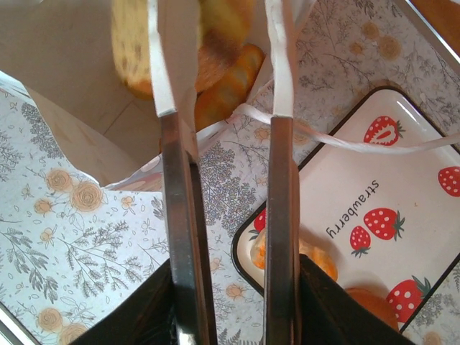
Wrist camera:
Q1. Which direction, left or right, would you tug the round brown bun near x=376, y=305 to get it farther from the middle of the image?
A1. right

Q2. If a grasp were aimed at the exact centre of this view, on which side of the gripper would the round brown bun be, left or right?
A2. right

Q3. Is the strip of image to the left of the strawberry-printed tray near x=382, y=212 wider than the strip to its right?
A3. yes

